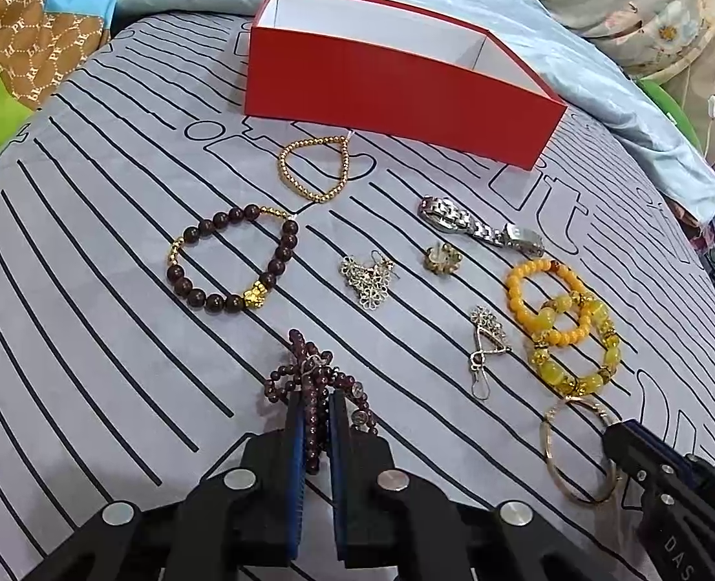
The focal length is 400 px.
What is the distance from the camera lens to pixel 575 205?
0.290 metres

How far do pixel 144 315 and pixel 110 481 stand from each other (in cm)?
7.1

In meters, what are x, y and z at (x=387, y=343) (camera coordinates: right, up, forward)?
(0.013, -0.023, 0.173)

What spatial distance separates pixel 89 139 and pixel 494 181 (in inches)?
10.90

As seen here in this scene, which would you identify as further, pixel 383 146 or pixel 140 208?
pixel 383 146

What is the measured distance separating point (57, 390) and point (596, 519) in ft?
0.810

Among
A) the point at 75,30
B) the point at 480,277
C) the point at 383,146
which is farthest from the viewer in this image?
the point at 75,30

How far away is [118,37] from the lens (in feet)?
0.978

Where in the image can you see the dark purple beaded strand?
(309, 379)

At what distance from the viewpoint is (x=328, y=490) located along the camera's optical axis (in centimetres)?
13.0

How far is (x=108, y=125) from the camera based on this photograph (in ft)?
0.684

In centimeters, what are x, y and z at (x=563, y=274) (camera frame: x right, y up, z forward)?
(13.3, 1.0, 23.2)

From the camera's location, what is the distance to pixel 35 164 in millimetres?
174

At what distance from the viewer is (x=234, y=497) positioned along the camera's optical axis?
0.206 ft

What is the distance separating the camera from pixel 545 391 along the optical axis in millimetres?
180

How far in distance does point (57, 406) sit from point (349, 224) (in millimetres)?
163

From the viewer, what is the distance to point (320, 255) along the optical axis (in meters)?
0.191

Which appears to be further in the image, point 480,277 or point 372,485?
point 480,277
